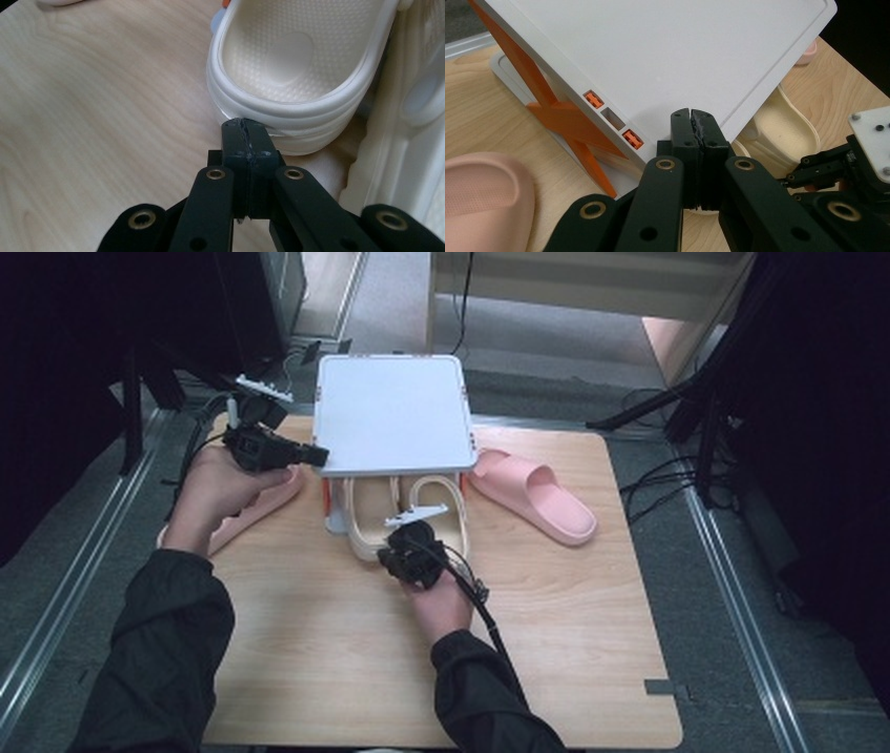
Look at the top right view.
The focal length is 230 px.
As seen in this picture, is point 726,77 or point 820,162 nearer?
point 726,77

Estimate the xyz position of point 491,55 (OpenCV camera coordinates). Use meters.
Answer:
(-0.223, -0.089, 0.287)

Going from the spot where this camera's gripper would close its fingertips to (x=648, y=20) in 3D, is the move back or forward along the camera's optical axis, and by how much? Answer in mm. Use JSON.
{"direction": "forward", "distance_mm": 20}

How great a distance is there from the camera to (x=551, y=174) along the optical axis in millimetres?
246

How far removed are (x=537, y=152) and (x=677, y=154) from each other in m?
0.230

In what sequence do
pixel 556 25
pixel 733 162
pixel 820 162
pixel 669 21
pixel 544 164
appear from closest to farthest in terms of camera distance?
pixel 733 162, pixel 556 25, pixel 669 21, pixel 820 162, pixel 544 164

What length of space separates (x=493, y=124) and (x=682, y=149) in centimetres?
26.7

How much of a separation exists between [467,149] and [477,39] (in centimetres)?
112.0

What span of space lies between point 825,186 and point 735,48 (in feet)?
0.579

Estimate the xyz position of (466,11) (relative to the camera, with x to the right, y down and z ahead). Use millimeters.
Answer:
(-960, -544, 1082)

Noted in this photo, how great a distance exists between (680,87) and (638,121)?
3.1 centimetres

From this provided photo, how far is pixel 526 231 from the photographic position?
0.666 ft

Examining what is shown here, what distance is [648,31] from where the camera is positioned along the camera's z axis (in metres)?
0.129

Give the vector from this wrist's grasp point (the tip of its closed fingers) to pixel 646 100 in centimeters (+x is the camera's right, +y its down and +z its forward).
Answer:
(-2.0, -1.5, 0.3)

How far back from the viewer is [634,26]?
12.7 cm

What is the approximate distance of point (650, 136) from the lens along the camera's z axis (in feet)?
0.350

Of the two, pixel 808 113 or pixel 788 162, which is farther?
pixel 808 113

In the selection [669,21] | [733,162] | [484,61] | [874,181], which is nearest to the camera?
[733,162]

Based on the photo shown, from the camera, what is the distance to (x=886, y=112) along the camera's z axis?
0.541 ft

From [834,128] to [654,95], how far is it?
1.311 ft

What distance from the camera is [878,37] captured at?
0.608m

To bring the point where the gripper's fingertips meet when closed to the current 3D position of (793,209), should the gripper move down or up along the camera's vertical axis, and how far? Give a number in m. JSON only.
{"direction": "down", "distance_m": 0.017}

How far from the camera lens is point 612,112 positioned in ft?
0.346

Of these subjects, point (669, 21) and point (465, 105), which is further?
point (465, 105)

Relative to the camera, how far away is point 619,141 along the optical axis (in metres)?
0.105

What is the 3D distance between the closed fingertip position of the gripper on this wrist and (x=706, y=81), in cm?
3.5

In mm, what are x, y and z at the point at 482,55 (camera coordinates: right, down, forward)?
(-233, -89, 284)
